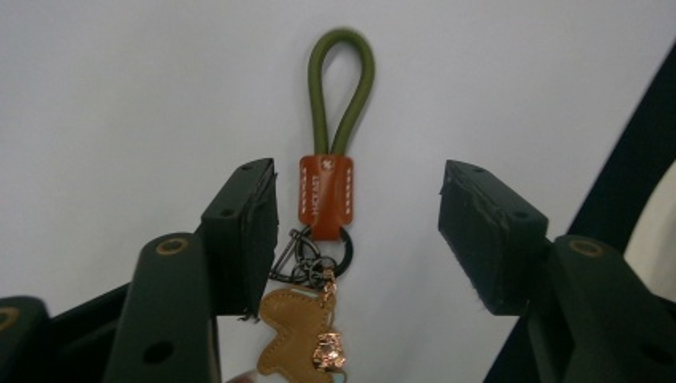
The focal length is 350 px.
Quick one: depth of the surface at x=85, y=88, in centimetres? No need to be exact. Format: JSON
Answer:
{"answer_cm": 17}
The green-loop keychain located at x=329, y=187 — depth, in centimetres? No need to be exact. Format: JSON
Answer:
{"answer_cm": 16}
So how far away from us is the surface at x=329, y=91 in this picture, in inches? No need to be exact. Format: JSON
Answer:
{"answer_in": 7}
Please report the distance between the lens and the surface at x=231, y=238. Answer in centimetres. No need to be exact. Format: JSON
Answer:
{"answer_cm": 8}
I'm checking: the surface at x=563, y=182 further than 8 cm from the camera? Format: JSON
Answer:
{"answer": true}
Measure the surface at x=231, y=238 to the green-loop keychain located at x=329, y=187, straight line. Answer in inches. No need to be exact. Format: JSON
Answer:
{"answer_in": 3}
